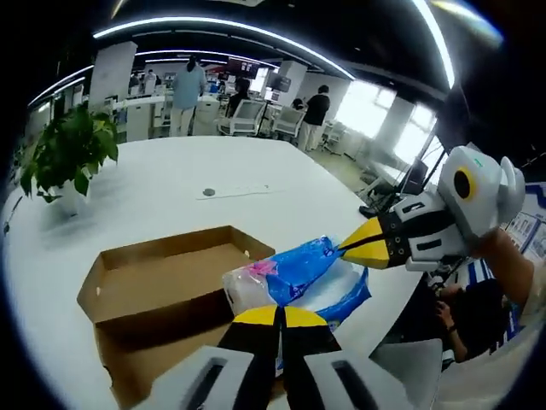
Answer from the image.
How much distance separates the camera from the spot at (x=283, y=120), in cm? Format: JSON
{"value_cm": 282.6}

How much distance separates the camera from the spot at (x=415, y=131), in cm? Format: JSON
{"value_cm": 289.5}

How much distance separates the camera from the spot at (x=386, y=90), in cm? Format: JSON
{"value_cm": 305.8}

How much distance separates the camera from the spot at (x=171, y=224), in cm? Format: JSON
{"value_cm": 38.7}

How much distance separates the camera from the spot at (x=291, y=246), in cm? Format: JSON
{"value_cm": 46.4}

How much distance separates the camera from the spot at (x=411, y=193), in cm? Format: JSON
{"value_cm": 88.7}

